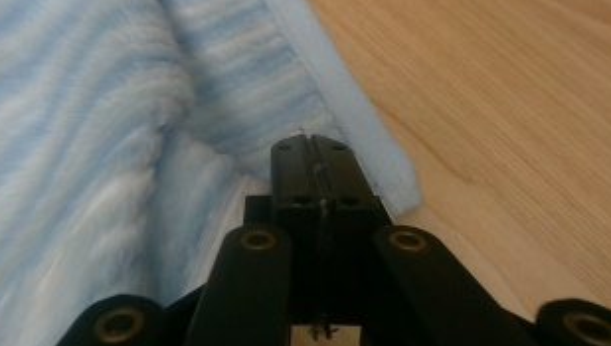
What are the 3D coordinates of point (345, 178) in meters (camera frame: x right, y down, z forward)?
(0.008, 0.001, 0.091)

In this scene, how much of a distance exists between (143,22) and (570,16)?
158 millimetres

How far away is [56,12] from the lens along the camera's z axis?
0.123m

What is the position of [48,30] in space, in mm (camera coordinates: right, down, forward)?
(-78, -43, 121)

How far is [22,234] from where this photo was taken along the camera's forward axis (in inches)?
3.81

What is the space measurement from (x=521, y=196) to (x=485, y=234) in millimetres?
19

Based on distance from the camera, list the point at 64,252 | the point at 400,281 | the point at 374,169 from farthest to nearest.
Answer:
the point at 374,169, the point at 64,252, the point at 400,281

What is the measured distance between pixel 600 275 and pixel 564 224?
0.018 meters

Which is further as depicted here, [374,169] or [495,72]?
[495,72]

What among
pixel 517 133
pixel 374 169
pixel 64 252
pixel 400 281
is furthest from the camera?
pixel 517 133

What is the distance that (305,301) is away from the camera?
0.085 meters

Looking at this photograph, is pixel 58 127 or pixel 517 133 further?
pixel 517 133

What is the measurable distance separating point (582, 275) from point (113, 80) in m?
0.154

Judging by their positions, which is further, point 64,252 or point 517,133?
point 517,133

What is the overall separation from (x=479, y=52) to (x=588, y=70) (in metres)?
0.042

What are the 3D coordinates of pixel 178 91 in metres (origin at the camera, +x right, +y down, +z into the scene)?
(-0.035, -0.023, 0.116)

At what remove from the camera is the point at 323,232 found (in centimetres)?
8.2

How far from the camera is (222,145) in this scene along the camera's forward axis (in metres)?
0.124

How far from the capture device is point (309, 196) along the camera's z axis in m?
0.084

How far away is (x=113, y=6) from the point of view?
0.399 feet

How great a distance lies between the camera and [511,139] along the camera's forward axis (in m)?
0.153

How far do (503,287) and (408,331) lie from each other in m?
0.088

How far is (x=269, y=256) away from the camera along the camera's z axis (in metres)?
0.070
